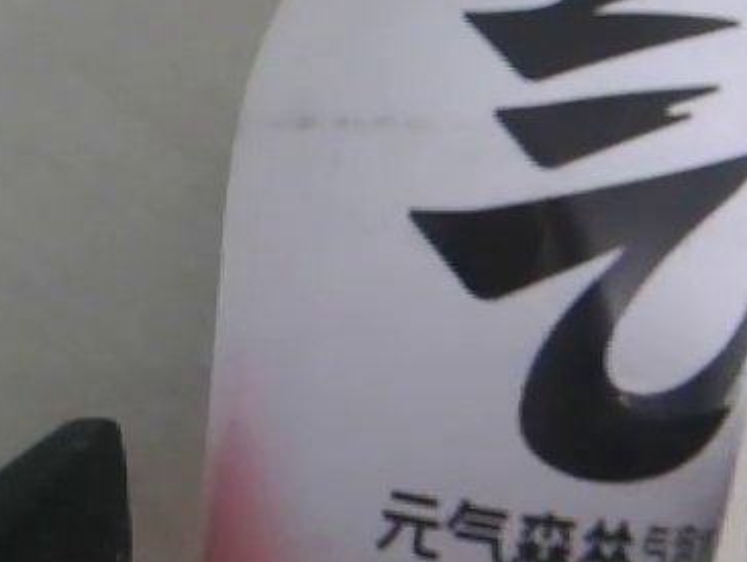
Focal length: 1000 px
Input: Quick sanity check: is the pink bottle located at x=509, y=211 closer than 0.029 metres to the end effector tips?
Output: nope
